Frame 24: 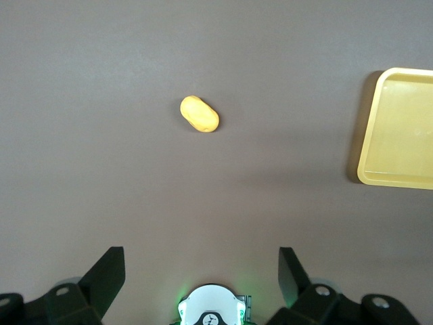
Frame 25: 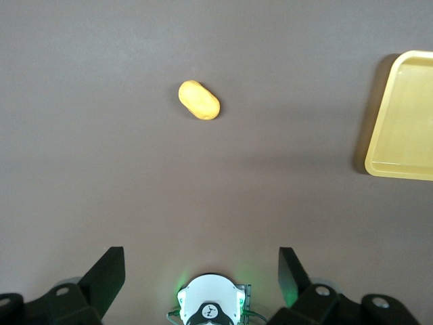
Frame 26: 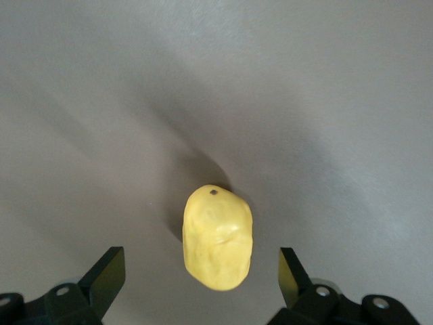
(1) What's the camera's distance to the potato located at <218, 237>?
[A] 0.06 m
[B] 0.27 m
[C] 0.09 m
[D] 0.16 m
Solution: D
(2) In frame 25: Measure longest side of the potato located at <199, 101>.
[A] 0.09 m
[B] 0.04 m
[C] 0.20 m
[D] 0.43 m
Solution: A
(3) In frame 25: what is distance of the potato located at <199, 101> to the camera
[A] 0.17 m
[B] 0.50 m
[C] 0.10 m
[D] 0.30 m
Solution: B
